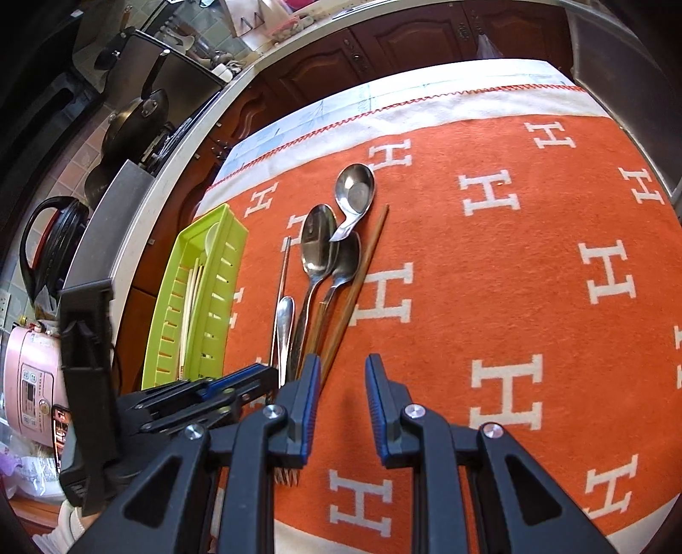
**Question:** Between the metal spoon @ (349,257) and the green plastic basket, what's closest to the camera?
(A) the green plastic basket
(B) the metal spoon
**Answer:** B

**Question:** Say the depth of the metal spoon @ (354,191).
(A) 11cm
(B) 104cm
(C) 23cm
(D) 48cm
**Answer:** C

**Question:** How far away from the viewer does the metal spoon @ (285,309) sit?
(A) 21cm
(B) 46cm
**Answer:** A

